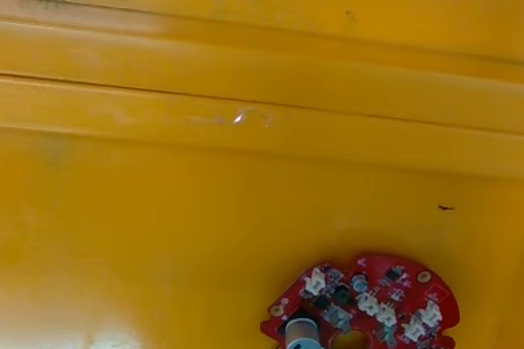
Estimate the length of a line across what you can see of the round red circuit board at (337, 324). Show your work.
Actual span ≈ 8.6 cm
Endpoints: (264, 321), (442, 330)
Span in pixels = sqrt((442 - 264)^2 + (330 - 321)^2) = 178 px
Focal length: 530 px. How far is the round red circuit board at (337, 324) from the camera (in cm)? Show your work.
Distance from the camera = focal length * actual span / span in pixels = 530 * 8.6 / 178 = 25.6 cm
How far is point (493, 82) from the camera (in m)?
0.16
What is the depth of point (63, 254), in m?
0.24
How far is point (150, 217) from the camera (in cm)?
23.5
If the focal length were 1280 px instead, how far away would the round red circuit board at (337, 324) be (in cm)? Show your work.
Distance from the camera = focal length * actual span / span in pixels = 1280 * 8.6 / 178 = 61.8 cm
